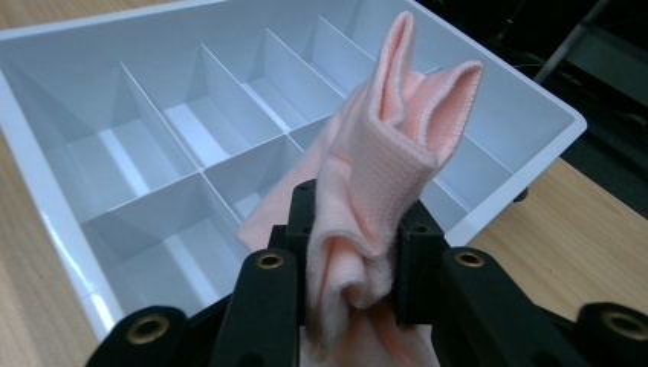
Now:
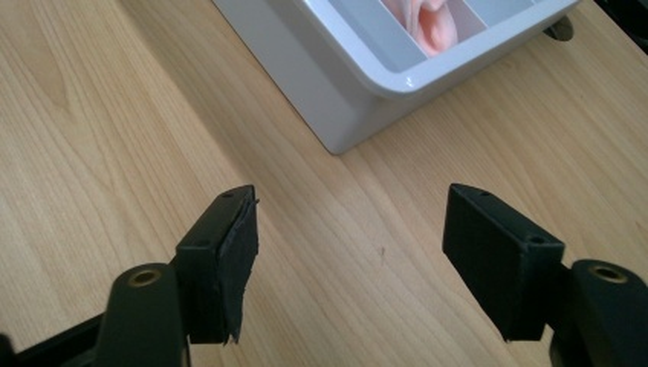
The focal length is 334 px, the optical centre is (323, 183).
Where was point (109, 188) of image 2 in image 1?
out of view
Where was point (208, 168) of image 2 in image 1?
out of view
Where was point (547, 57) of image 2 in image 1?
[501, 224]
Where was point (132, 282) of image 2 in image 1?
on the gripper
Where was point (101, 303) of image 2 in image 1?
out of view
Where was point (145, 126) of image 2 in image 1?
out of view
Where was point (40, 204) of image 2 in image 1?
out of view
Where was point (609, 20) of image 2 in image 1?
[564, 165]
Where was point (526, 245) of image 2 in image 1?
on the gripper
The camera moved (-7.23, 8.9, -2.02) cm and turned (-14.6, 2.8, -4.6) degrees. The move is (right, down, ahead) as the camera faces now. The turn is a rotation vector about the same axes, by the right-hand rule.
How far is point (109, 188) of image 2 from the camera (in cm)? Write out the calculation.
Match in image 1: out of view, so can't triangulate
Depth by eye: about 16.4 cm
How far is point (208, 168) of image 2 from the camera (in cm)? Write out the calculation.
Match in image 1: out of view, so can't triangulate
Depth by eye: about 18.1 cm
